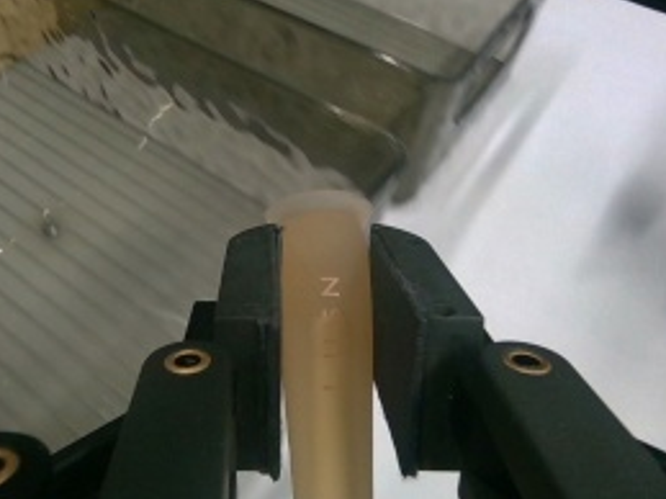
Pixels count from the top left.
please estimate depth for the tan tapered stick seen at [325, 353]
About 8.3 cm.

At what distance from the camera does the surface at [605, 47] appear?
About 38.9 cm.

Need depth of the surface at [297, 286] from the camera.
About 8.6 cm.

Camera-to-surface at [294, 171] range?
About 24.5 cm.

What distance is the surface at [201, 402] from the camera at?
About 6.2 cm.

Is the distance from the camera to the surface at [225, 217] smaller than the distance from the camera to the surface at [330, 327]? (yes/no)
No.

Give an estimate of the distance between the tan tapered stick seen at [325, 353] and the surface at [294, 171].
About 17.0 cm.

